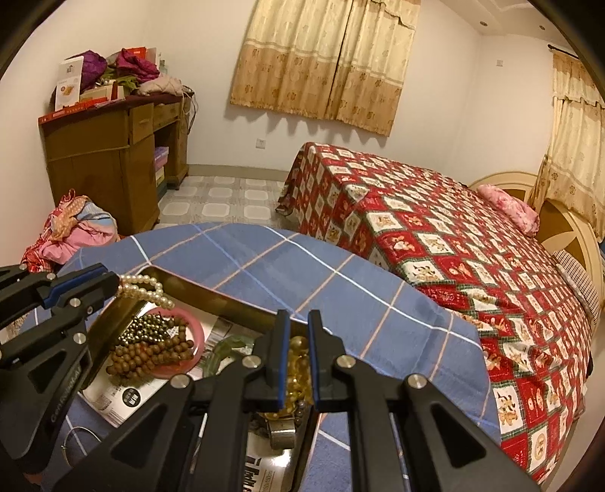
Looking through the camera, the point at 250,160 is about 2.00 meters away.
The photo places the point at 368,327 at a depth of 0.26 meters.
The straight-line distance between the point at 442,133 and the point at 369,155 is 1.66 meters.
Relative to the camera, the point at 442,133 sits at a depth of 1.95 meters.
